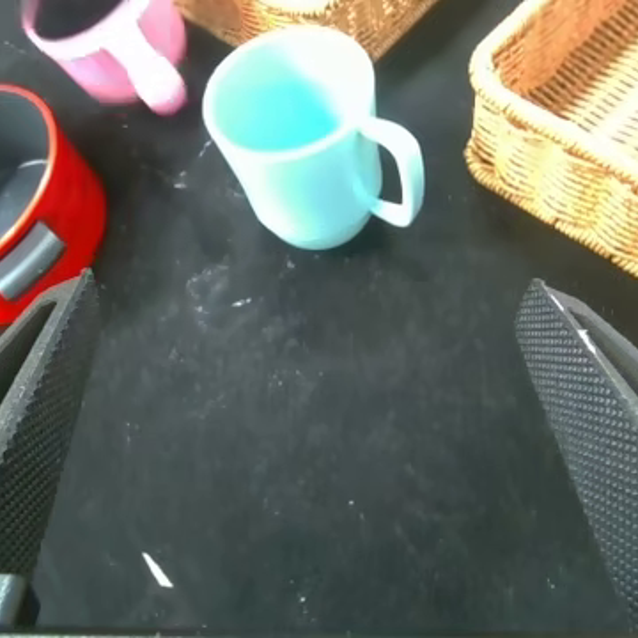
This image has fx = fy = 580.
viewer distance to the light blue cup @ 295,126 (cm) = 30.7
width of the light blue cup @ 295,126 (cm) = 6.9
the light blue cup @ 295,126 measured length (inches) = 4.2
